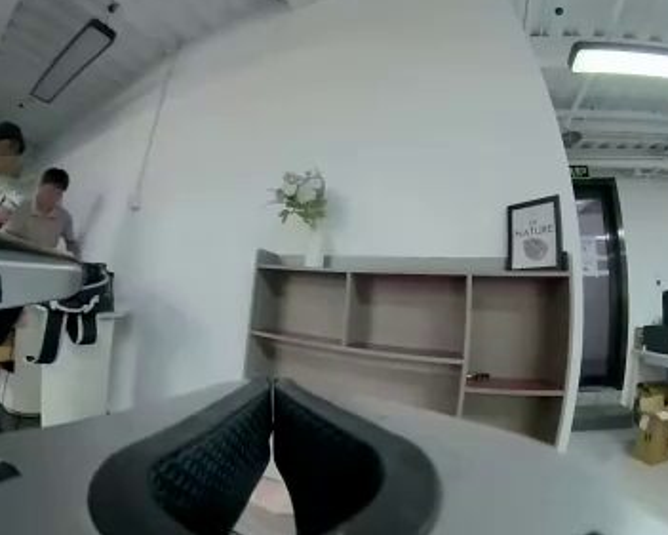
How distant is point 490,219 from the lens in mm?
859

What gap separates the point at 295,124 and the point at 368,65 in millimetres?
402

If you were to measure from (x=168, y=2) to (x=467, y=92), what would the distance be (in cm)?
193.2

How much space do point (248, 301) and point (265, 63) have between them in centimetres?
121.5

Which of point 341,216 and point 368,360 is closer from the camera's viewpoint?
point 368,360

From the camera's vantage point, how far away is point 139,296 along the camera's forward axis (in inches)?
51.30

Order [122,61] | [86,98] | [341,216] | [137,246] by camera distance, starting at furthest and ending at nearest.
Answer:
1. [86,98]
2. [122,61]
3. [137,246]
4. [341,216]

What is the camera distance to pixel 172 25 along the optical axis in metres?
1.419

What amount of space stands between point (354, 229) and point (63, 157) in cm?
331.4

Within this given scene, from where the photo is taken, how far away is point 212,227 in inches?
47.26

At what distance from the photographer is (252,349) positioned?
923 mm

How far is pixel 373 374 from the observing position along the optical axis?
89.1 cm

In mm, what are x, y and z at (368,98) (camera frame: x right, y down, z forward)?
(157, -662, 1039)

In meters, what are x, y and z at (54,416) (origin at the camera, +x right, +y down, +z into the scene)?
(-1.075, 0.651, 0.769)

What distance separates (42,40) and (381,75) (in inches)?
105.74

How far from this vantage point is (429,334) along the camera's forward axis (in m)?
0.870

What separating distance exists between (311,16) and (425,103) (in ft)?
2.913

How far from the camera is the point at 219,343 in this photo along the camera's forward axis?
1101 mm

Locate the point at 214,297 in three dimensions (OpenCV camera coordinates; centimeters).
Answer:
(-49.8, 13.7, 114.2)

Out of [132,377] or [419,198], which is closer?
[419,198]

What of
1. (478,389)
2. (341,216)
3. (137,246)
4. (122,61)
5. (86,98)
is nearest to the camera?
(478,389)

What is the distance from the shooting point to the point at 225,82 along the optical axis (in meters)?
1.333

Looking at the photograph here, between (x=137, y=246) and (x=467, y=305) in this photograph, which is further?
(x=137, y=246)
